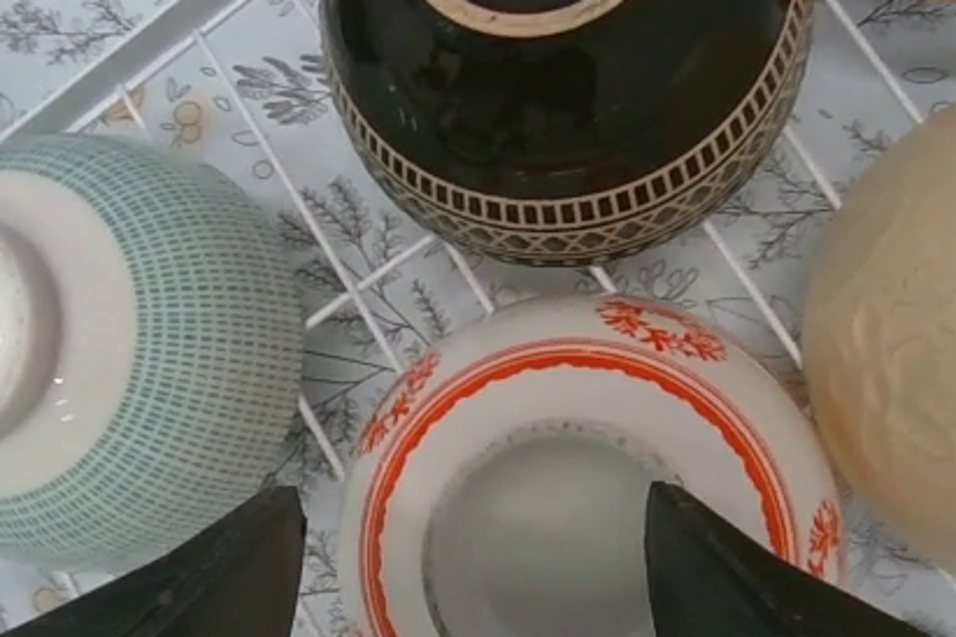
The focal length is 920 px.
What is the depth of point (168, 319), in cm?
19.2
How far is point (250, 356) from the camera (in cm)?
20.6
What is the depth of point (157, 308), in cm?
19.1
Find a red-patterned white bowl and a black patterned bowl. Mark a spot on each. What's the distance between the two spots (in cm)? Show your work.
Red-patterned white bowl: pixel (512, 454), depth ~ 16.7 cm
Black patterned bowl: pixel (564, 8), depth ~ 15.8 cm
Difference across the image ~ 7.8 cm
Depth difference = 16.7 - 15.8 = 0.9 cm
Distance = sqrt(difference across the image**2 + depth difference**2) = sqrt(7.8**2 + 0.9**2) = 7.9 cm
